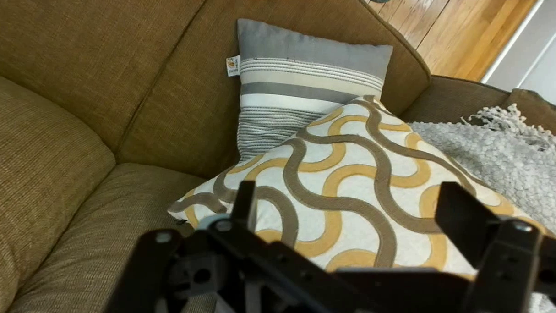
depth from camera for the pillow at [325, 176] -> From where the picture was taken, the pillow at [325, 176] is about 48.7 centimeters away.
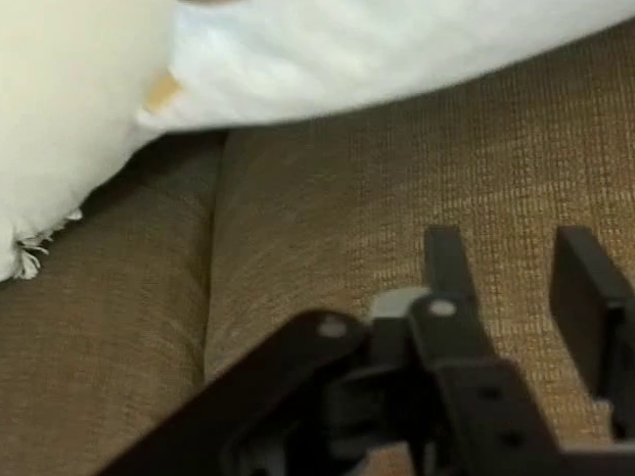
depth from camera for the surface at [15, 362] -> From where the picture was taken, the surface at [15, 362] is about 69.1 centimeters away.
